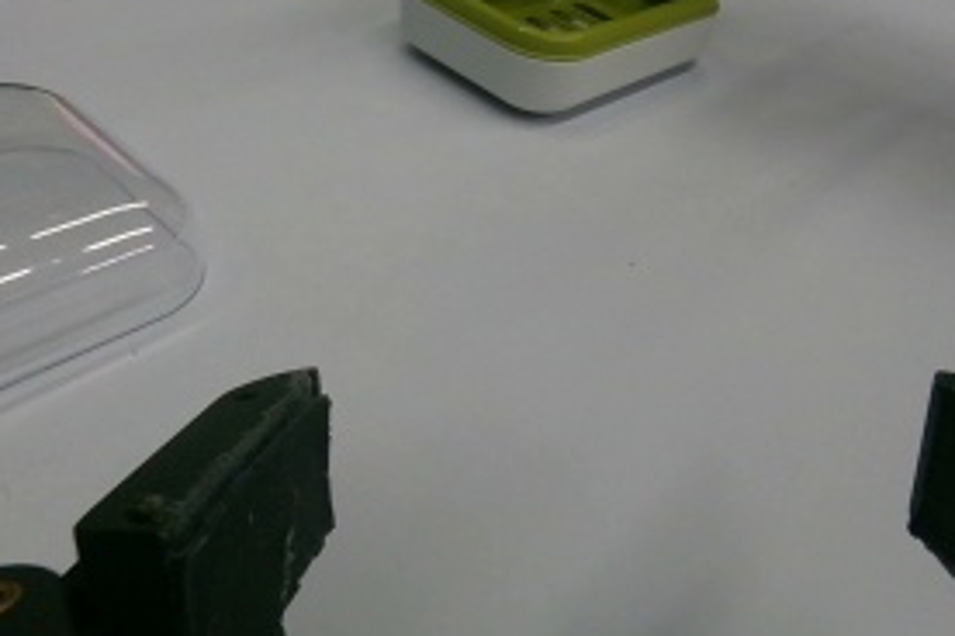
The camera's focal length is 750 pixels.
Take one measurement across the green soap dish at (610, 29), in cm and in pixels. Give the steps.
True span ≈ 13.4 cm
Edge pixels: (406, 29), (707, 29)
Apparent span = 707 − 406 = 301 px
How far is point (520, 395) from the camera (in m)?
0.206
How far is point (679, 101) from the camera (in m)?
0.340
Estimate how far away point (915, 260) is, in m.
0.286
